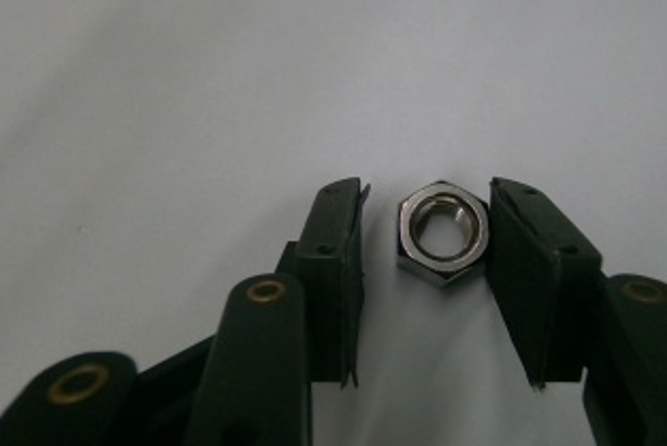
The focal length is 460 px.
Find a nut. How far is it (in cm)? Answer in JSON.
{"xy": [442, 199], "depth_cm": 9.1}
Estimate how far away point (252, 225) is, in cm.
11.2
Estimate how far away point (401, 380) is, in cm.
10.0
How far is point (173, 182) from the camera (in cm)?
11.6
